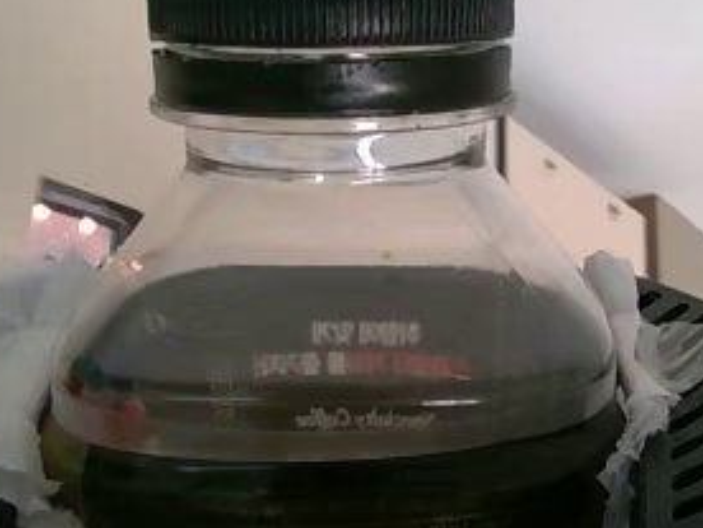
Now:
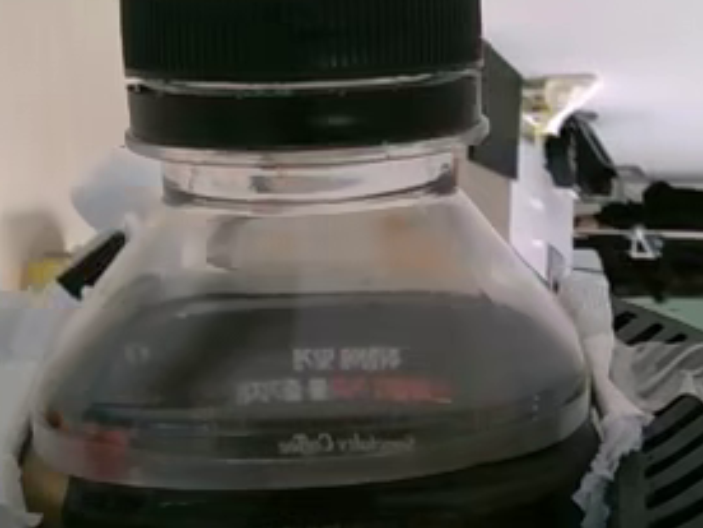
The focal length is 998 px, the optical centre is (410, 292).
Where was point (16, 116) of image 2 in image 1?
hidden
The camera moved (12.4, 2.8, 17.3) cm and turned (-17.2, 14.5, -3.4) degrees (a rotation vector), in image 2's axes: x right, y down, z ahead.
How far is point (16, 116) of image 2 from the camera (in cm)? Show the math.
Match in image 1: hidden, so can't triangulate
Depth ≈ 59.6 cm
